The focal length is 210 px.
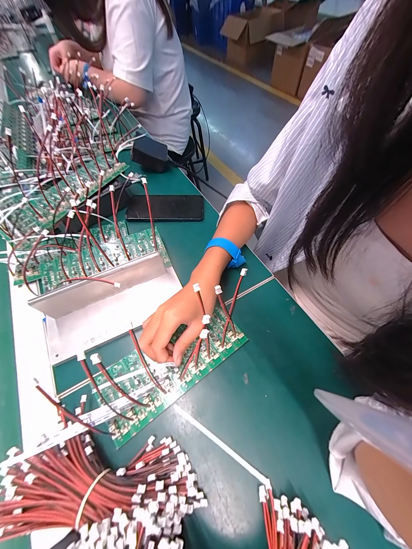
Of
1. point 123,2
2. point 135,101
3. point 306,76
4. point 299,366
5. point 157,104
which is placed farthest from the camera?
point 306,76

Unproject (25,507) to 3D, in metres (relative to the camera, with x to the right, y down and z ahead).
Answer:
(-0.158, 0.205, 0.181)

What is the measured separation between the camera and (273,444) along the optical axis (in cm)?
23.3

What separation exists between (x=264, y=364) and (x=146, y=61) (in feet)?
2.933

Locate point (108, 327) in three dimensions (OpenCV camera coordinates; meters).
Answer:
(-0.140, 0.076, 0.295)

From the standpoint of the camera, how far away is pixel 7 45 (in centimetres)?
95.0

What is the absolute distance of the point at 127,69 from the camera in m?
0.612

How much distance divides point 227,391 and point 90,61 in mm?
989

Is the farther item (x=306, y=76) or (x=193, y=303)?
(x=306, y=76)

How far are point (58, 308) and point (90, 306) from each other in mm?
41

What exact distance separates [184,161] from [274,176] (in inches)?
33.68

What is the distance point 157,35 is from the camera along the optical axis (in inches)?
25.53

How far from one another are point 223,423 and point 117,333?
17.9cm

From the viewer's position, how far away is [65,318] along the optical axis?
30.4 centimetres

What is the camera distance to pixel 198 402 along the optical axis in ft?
0.840

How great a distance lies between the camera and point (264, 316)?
1.015ft

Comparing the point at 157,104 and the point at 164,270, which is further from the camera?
the point at 157,104

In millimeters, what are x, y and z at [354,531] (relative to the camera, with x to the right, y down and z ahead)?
(138, 239, 191)

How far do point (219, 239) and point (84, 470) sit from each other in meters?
0.308

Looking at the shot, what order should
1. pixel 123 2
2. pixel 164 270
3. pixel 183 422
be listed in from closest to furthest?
pixel 183 422 < pixel 164 270 < pixel 123 2

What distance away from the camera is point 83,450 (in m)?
0.211

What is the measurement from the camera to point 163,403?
0.823 feet

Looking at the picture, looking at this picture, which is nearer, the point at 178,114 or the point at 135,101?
the point at 135,101
